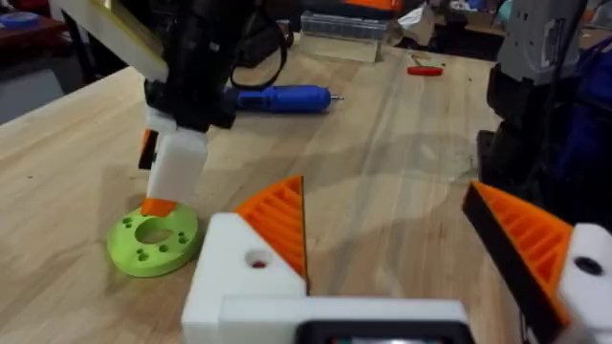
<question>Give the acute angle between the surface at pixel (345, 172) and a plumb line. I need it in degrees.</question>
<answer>90</answer>
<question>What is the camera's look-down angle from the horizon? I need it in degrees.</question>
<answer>37</answer>
